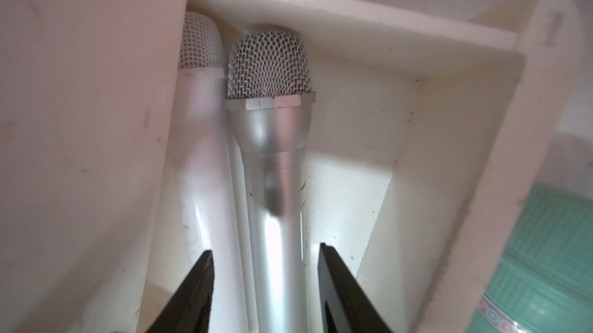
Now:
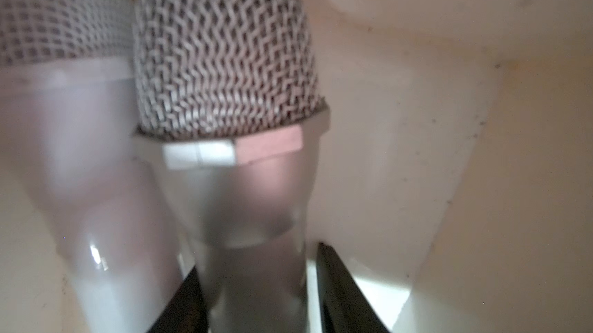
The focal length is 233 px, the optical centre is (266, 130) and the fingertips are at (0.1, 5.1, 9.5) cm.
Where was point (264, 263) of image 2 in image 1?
[282, 165]
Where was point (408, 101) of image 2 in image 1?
[369, 99]
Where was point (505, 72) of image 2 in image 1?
[420, 84]
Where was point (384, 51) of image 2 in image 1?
[353, 71]
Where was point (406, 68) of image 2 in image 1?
[366, 81]
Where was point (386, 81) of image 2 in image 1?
[355, 88]
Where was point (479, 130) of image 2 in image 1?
[409, 117]
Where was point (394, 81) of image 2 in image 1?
[360, 88]
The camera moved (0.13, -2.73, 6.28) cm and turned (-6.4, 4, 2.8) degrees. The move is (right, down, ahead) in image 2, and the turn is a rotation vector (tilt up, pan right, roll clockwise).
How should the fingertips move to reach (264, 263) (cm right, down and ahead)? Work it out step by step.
In image 1: (282, 165)
Lens distortion: small
With the camera's turn undone = (282, 165) rotated by (6.4, -4, -2.8) degrees = (267, 138)
Disparity in y = 138 - 263 = -125 px
Pixels from centre = 138 - 130 = 8 px
Depth = (focal length * move down - pixels from centre * move ahead) / disparity = (233 * (-2.73) - 8 * 6.28) / (-125) = (-636.09 - 50.24) / (-125) = -686.33 / (-125) = 5.5 cm
Right of the camera ≈ 0.0 cm
Down from the camera ≈ 2.9 cm
From the fingertips = (right, down, depth) - fingertips = (0.0, 2.9, 5.5) - (0.1, 5.1, 9.5) = (-0.1, -2.2, -4.0) cm
Would the fingertips close on that exact spot? no
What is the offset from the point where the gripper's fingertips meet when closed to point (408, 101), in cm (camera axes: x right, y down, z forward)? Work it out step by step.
In image 1: (369, 99)
Lens distortion: small
With the camera's turn undone = (369, 99) rotated by (6.4, -4, -2.8) degrees = (350, 69)
Disparity in x = 350 - 408 = -58 px
Pixels from centre = 350 - 266 = 84 px
Depth = (focal length * move right - pixels from centre * move ahead) / disparity = (233 * 0.13 - 84 * 6.28) / (-58) = (30.29 - 527.52) / (-58) = -497.23 / (-58) = 8.6 cm
Right of the camera = (x - centre x) * depth / focal length = (408 - 266) * 8.6 / 233 = 5.2 cm
Down from the camera = (y - centre y) * depth / focal length = (101 - 130) * 8.6 / 233 = -1.1 cm
From the fingertips = (right, down, depth) - fingertips = (5.2, -1.1, 8.6) - (0.1, 5.1, 9.5) = (5.1, -6.2, -0.9) cm
Would the fingertips close on that exact spot? no
